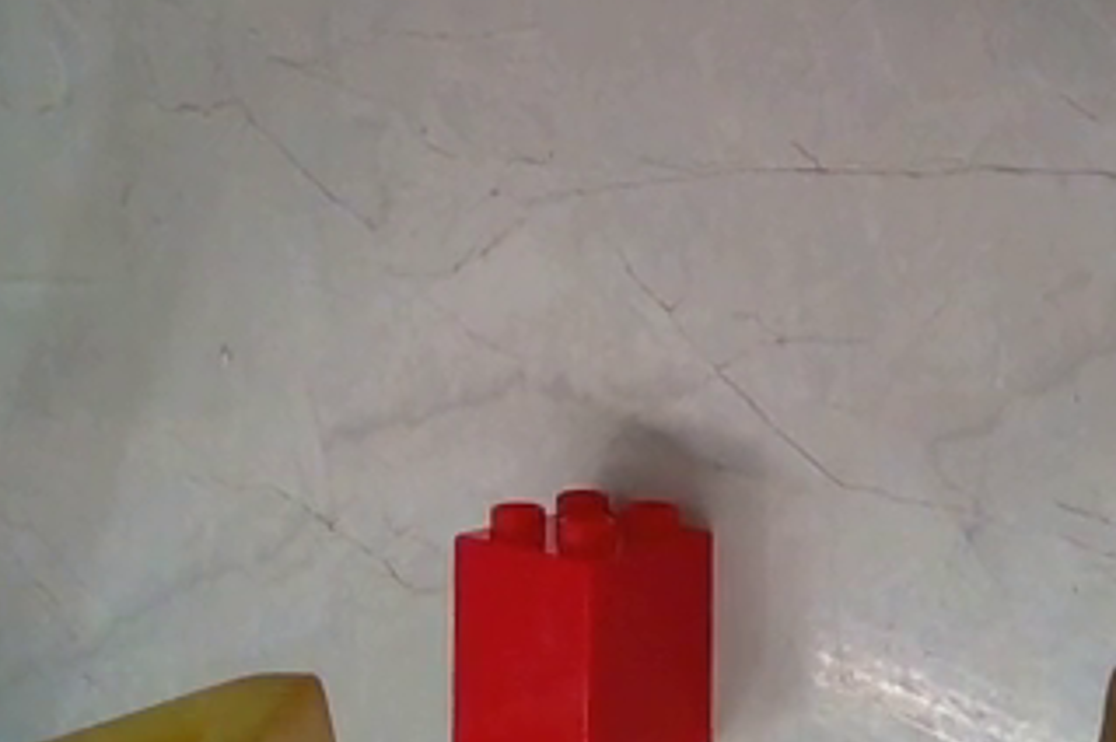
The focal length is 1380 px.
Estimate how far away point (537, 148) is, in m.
0.266
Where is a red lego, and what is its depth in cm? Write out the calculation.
Pixel: (585, 607)
Edge pixels: (456, 647), (711, 647)
Size in the image = 711 - 456 = 255 px
Real size ~ 4.3 cm
Distance from the camera = focal length * real size / size in the image = 1380 * 4.3 / 255 = 23.3 cm
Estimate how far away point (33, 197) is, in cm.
39.2
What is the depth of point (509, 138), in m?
0.271
